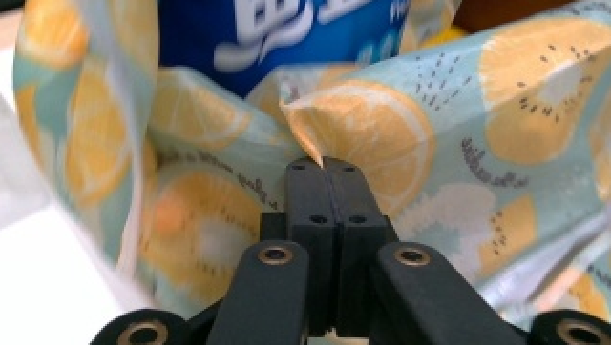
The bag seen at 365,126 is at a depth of 12 cm.
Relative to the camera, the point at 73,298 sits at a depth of 20 cm.
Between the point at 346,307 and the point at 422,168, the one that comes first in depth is the point at 346,307.
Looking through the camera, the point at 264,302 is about 6 cm away.
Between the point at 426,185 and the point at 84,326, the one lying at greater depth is the point at 84,326.
